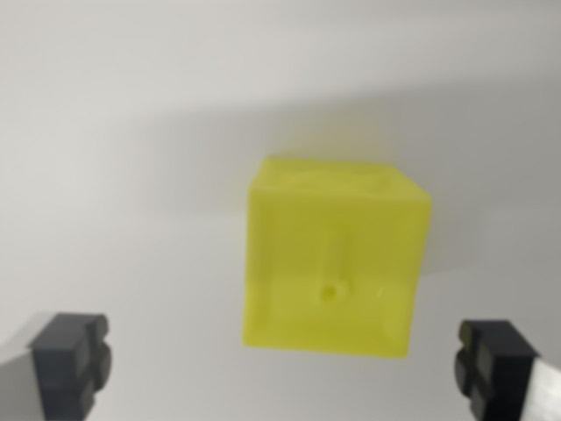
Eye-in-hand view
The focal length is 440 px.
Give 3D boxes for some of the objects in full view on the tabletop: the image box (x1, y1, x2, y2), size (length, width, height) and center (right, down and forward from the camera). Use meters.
1. yellow cube: [244, 159, 430, 357]; [0.054, 0.053, 0.053]; [0.017, 0.013, 0.162] m

